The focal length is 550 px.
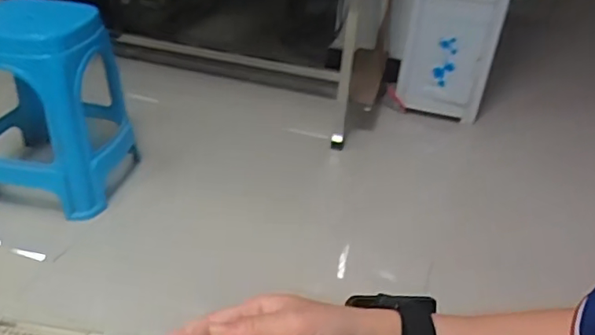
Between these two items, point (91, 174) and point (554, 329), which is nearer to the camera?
point (554, 329)

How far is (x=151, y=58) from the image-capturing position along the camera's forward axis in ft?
6.536

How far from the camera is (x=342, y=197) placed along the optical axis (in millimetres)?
1931

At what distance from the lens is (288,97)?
184.1 centimetres

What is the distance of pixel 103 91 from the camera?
1.401 metres

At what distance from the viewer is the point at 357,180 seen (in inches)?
75.04

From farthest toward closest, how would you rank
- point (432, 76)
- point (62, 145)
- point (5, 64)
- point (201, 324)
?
point (432, 76), point (62, 145), point (5, 64), point (201, 324)

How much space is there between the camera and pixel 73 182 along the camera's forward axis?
4.159 feet

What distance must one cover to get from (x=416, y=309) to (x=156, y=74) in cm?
182.2

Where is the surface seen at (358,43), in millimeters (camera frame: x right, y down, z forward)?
(200, -412, 1853)

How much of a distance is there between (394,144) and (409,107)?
149 mm

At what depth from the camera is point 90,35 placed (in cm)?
117.4

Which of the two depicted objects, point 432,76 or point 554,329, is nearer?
point 554,329

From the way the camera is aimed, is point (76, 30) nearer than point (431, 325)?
No

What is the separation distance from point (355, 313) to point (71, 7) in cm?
109.2

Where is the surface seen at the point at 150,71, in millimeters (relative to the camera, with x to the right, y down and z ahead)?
(-561, -363, 2050)

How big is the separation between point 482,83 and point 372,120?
0.352 m

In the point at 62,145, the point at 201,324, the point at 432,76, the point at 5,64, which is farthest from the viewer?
the point at 432,76

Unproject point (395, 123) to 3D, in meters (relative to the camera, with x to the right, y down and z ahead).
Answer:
(0.316, -0.144, 1.810)

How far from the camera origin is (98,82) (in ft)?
4.521

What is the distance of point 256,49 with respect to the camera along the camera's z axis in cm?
224.5

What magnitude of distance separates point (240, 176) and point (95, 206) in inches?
27.57

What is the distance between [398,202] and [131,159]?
108.4 centimetres
